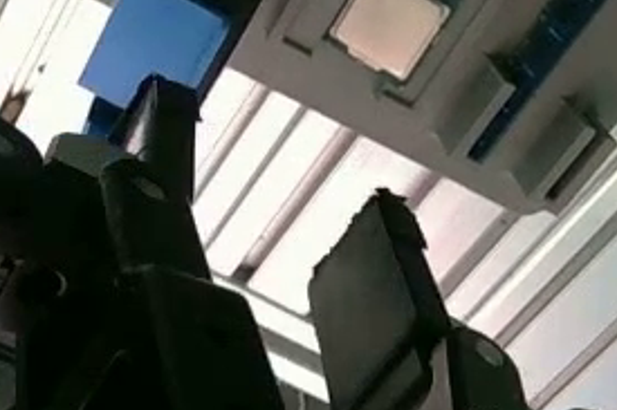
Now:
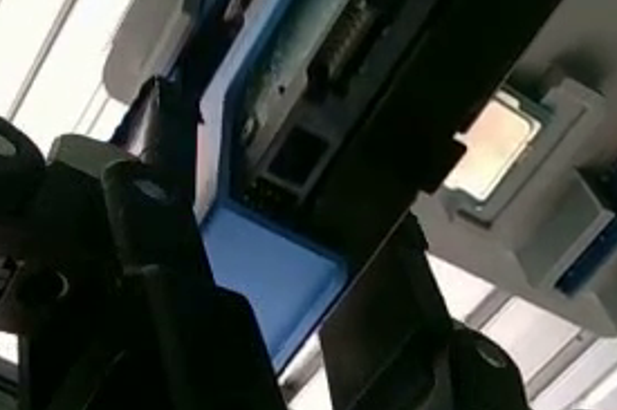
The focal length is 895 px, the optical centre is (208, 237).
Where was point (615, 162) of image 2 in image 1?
[518, 47]
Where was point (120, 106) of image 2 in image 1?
[91, 4]
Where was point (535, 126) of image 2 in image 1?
[445, 11]
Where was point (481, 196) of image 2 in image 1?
[401, 75]
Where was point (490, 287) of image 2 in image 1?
[419, 169]
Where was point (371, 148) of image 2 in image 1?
out of view
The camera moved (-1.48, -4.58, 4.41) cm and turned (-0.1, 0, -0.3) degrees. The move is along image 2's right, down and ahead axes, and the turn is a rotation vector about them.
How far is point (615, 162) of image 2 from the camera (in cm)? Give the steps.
Match in image 1: (518, 47)
Lens distortion: small
Without the rotation = (518, 47) rotated by (0.1, 0, 0.3) degrees = (519, 47)
Shift in y = 47 - 162 = -115 px
Pixels from centre = 47 - 237 = -190 px
Depth = (focal length * move down - pixels from centre * move ahead) / shift = (895 * (-4.58) - (-190) * 4.41) / (-115) = (-4099.1 - (-837.9)) / (-115) = -3261.2 / (-115) = 28.4 cm
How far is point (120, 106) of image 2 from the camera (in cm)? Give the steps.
Match in image 1: (91, 4)
Lens distortion: small
Without the rotation = (91, 4) rotated by (0.1, 0, 0.3) degrees = (92, 2)
Shift in y = 2 - 106 = -104 px
Pixels from centre = 2 - 237 = -235 px
Depth = (focal length * move down - pixels from centre * move ahead) / shift = (895 * (-4.58) - (-235) * 4.41) / (-104) = (-4099.1 - (-1036.35)) / (-104) = -3062.75 / (-104) = 29.4 cm
